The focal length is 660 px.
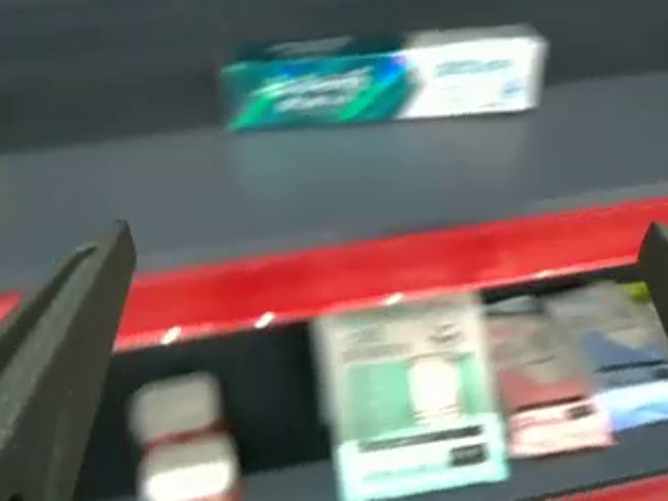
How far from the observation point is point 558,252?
0.40 meters

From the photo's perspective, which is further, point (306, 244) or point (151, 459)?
point (151, 459)

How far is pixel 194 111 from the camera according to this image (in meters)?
0.50

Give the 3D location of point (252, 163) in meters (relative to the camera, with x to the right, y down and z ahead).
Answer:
(-0.053, -0.056, 0.443)

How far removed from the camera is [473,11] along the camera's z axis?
633mm

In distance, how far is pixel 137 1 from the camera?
23.02 inches

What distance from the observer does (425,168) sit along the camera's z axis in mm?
434

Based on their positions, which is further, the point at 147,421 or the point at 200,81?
the point at 147,421

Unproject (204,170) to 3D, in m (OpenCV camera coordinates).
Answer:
(-0.084, -0.052, 0.440)

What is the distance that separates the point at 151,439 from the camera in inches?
27.29

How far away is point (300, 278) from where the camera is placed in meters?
0.38

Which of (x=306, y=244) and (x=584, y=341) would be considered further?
(x=584, y=341)

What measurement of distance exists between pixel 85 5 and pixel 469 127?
0.35m

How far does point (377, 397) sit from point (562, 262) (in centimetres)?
33.7

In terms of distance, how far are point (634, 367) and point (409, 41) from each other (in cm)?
51.5

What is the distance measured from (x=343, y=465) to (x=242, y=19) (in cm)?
44.4

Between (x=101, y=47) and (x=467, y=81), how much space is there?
1.067ft

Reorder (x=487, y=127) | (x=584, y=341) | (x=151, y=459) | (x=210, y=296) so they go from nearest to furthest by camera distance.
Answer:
1. (x=210, y=296)
2. (x=487, y=127)
3. (x=151, y=459)
4. (x=584, y=341)

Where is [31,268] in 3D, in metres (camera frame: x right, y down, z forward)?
(-0.165, 0.010, 0.366)

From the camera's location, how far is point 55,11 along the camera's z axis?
0.58 metres

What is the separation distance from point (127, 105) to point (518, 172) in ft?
0.96

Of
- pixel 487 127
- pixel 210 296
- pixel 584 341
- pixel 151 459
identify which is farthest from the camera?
pixel 584 341

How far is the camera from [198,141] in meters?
0.47
